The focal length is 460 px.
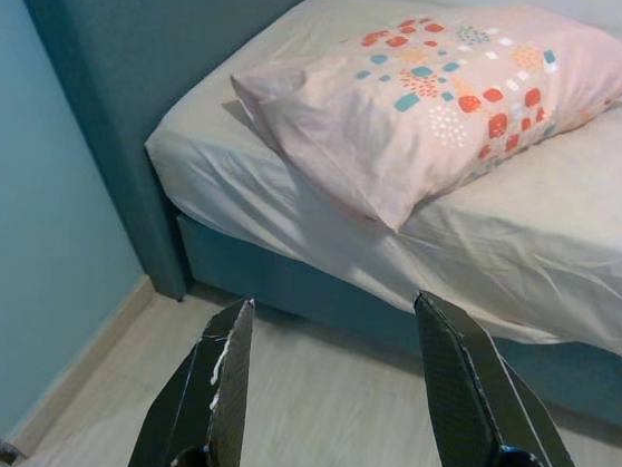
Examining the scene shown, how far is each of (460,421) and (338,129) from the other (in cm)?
59.4

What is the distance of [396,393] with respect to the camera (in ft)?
2.984

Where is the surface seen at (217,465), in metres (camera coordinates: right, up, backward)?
(-0.015, -0.037, -0.070)

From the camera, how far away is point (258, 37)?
1044mm

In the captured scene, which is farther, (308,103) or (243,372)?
(308,103)

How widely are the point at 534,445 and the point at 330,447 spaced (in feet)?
2.796

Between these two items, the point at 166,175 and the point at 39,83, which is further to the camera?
the point at 166,175

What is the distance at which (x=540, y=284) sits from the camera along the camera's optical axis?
622 mm

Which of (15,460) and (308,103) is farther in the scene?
(15,460)

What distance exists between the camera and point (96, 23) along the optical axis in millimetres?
643

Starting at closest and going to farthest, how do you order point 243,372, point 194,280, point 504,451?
point 504,451, point 243,372, point 194,280

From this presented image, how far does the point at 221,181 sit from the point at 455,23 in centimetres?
46.7

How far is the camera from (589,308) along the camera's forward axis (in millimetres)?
615

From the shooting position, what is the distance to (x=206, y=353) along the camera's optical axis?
0.085 metres

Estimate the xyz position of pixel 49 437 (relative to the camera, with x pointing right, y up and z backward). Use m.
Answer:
(-0.509, -0.397, -0.855)

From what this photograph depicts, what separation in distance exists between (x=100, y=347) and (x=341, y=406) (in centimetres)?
52.2

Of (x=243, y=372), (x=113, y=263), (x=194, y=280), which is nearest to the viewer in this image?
(x=243, y=372)

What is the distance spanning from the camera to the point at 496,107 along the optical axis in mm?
635

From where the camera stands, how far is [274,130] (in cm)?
69.5

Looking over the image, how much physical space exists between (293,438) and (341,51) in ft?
2.276

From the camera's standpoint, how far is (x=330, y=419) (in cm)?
87.3

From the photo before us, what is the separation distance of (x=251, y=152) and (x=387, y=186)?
0.251 m

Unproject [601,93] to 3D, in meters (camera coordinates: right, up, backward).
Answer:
(0.475, 0.230, -0.750)
